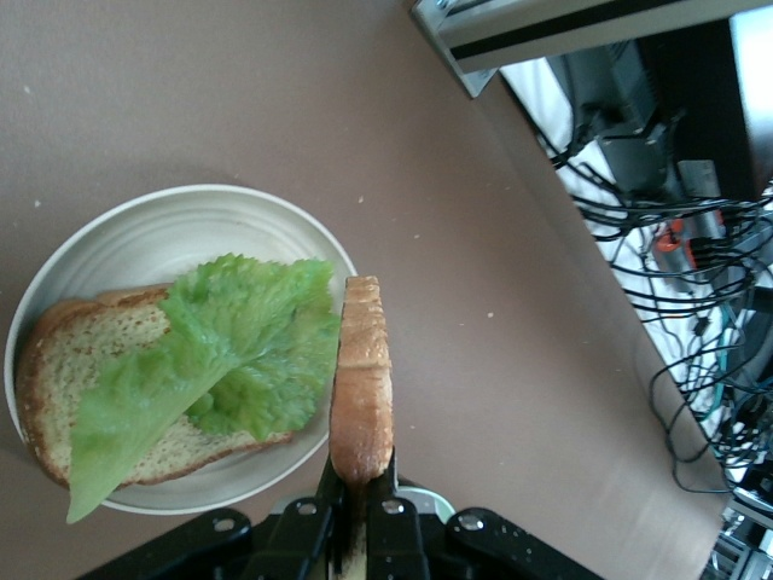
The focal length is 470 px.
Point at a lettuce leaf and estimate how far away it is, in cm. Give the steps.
Position in the image: (243, 359)
Edge pixels: (78, 418), (331, 313)
Size in the image = sqrt((331 - 78)^2 + (418 - 313)^2) = 274 px
Physical size ≈ 12.6 cm
Depth = focal length * physical size / size in the image = 470 * 12.6 / 274 = 21.6 cm
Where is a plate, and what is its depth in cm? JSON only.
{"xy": [157, 236], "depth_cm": 25.4}
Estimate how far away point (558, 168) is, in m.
0.45
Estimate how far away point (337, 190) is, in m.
0.32
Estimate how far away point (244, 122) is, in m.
0.28
